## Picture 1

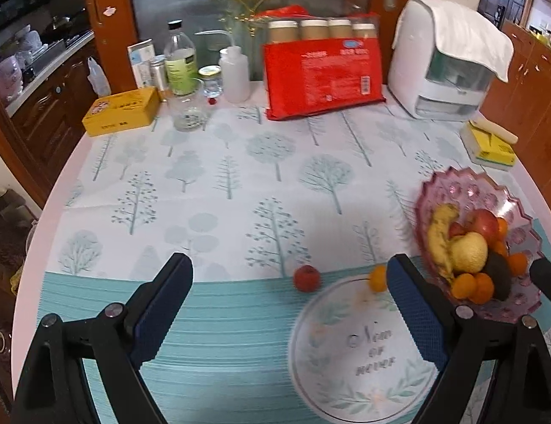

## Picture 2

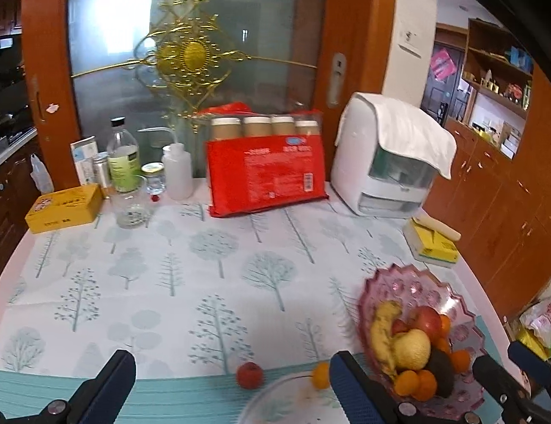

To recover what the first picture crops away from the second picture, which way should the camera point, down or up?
Up.

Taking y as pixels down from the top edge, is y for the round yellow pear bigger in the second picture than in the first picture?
Yes.

